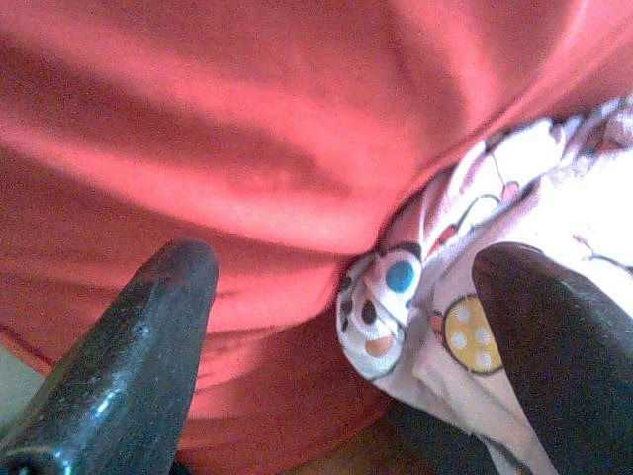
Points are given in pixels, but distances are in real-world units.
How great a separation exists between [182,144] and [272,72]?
0.031 m

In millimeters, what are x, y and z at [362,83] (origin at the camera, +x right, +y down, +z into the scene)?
(14, -49, 125)

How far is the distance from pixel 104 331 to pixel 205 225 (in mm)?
79

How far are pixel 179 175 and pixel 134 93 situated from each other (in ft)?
0.108

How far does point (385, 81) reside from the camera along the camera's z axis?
5.06 inches

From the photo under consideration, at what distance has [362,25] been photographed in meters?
0.105

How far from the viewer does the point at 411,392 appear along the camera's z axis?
40.0cm

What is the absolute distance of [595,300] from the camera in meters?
0.068

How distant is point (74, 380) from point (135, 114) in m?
0.064

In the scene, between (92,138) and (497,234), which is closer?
(92,138)

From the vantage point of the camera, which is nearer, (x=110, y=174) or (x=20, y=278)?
(x=110, y=174)

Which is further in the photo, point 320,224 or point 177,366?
point 320,224

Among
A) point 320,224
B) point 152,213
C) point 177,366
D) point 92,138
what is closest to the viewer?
point 177,366

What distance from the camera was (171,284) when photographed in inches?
2.92

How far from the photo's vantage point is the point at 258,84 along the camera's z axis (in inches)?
4.20

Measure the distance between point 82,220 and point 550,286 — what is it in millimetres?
121

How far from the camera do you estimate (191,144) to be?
0.363 ft

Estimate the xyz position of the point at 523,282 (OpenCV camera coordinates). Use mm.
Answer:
(43, 9, 82)

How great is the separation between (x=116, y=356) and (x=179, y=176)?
2.81 inches

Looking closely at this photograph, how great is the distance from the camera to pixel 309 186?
0.160m

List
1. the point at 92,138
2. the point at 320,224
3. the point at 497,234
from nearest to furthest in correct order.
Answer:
the point at 92,138 → the point at 320,224 → the point at 497,234

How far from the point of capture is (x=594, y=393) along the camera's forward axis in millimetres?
63

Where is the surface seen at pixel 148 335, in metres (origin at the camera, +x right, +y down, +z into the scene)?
(-0.027, 0.016, 0.063)
